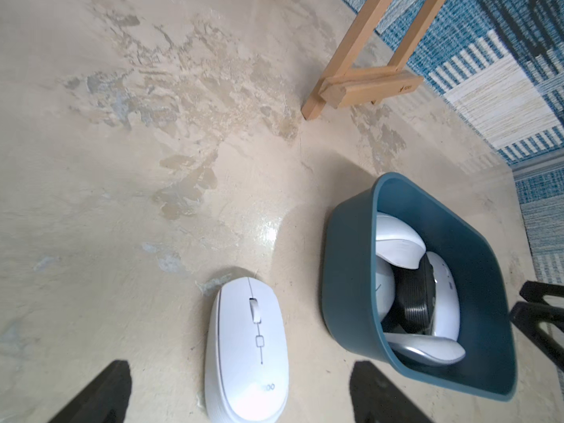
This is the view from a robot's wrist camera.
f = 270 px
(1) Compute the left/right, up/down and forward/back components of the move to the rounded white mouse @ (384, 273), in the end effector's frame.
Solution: Right by 14.1 cm; down by 7.5 cm; forward by 15.3 cm.
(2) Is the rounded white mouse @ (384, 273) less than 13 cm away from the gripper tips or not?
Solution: Nope.
